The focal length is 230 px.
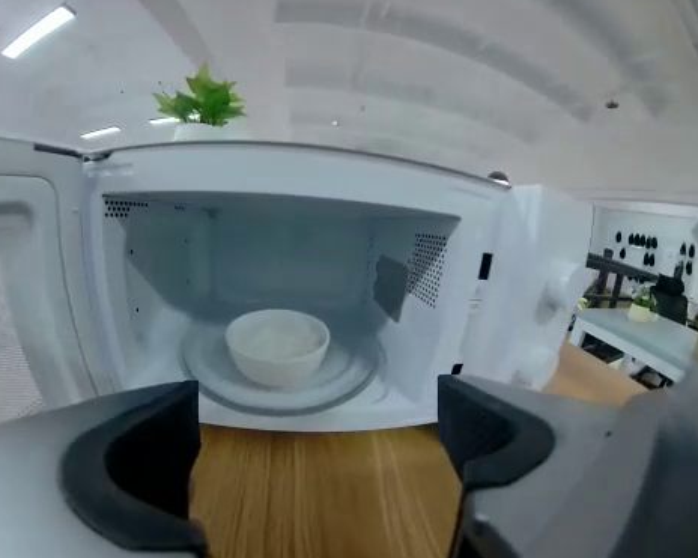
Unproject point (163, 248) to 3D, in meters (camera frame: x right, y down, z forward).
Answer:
(-0.227, -0.037, 0.224)

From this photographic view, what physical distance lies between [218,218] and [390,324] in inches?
12.90

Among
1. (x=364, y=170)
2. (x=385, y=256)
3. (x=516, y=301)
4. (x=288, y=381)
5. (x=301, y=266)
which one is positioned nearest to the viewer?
(x=364, y=170)

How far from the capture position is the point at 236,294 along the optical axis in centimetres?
38.8

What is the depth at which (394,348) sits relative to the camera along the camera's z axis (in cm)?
27.4

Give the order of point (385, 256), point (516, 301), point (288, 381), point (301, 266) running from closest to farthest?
point (516, 301) → point (288, 381) → point (385, 256) → point (301, 266)

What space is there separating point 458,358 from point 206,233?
395 mm

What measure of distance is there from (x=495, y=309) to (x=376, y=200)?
135mm

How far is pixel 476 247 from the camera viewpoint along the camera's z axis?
177mm

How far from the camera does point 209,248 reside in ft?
1.130

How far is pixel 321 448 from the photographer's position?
7.36 inches

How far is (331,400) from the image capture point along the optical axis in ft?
0.646

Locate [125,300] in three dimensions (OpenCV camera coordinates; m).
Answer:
(-0.200, 0.020, 0.148)

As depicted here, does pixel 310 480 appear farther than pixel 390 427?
No

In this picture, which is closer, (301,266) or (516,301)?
(516,301)

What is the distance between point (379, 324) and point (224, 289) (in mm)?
281

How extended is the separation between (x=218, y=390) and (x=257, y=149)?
0.199m

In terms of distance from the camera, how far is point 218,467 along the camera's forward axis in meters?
0.143

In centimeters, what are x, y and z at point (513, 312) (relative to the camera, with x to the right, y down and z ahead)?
(13.6, 2.7, 16.8)

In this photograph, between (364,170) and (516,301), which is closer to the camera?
(364,170)

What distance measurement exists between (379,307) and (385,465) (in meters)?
0.209

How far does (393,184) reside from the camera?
0.150m

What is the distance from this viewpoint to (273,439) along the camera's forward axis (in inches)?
7.32
